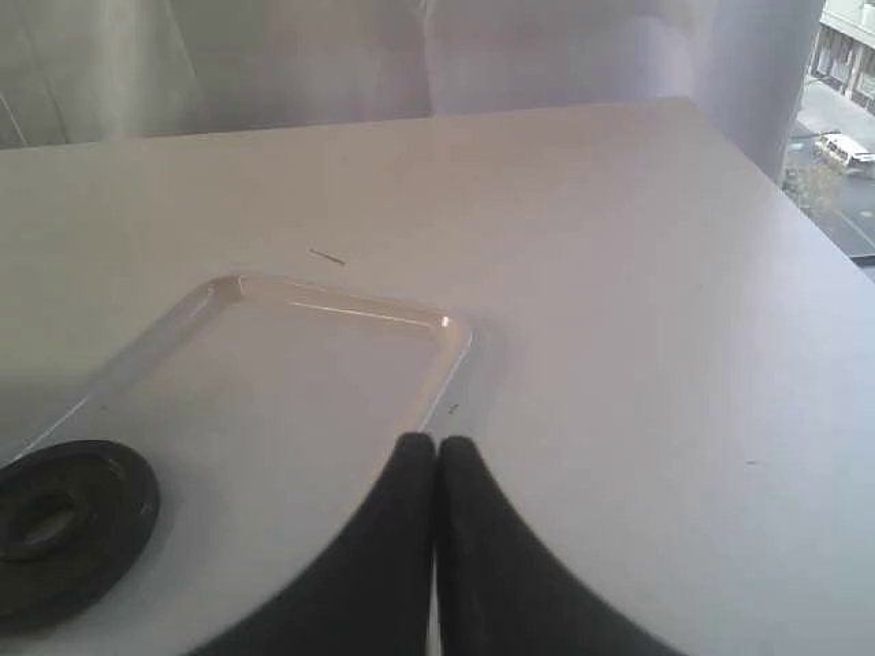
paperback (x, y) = No paperback in view
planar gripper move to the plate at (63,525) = 17 cm left, then 13 cm down
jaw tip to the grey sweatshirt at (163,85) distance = No grey sweatshirt in this image
